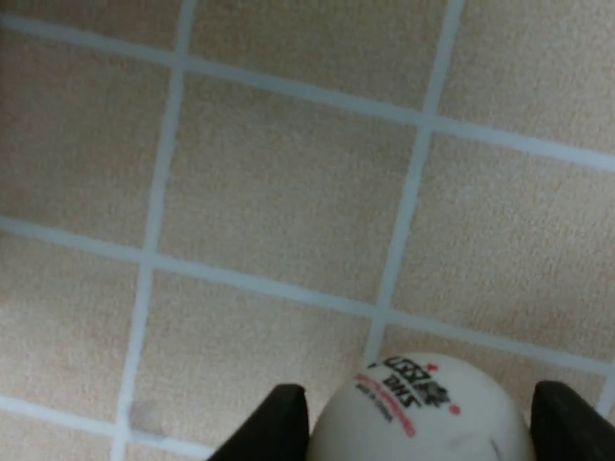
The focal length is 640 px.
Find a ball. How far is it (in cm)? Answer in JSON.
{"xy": [419, 443], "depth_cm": 9.0}
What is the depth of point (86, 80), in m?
0.118
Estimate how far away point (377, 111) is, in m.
0.117
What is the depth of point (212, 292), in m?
0.125
